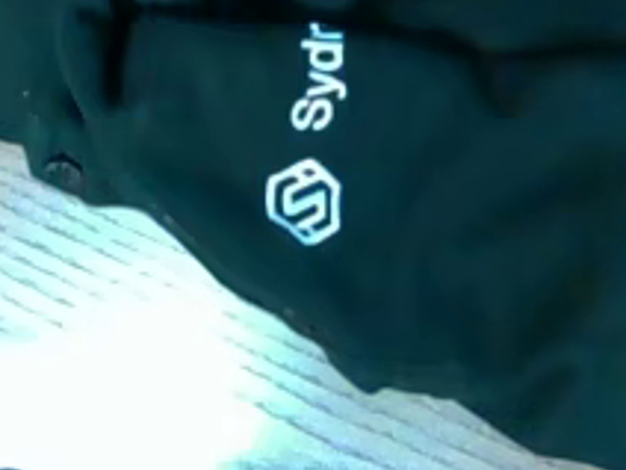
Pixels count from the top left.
What depth would a depth sensor at the camera report for pixel [19, 453] in millimetres? A rough figure will do.
Answer: Somewhere near 331 mm.
What depth would a depth sensor at the camera report for pixel [110, 338] in millimetres? A rough figure will do.
Answer: Somewhere near 322 mm.
What depth would a depth sensor at the camera report for pixel [376, 285] in millimetres? A rough figure will do.
Answer: Somewhere near 303 mm.
What depth would a depth sensor at the camera report for pixel [600, 282] in millimetres? A rough figure will do.
Answer: Somewhere near 302 mm.
What depth would a depth sensor at the camera report for pixel [571, 376] in millimetres? A rough figure will do.
Answer: Somewhere near 308 mm.
What depth would a depth sensor at the camera report for pixel [270, 353] in millimetres? A rough figure will do.
Answer: Somewhere near 321 mm.
Estimate how far from the lens pixel [101, 415] is. (in millimetres) A rough figure will do.
Answer: It's about 327 mm away.
how far pixel [376, 285] from pixel [110, 338]
(in millimetres) A rough figure will do.
Answer: It comes to 90 mm.
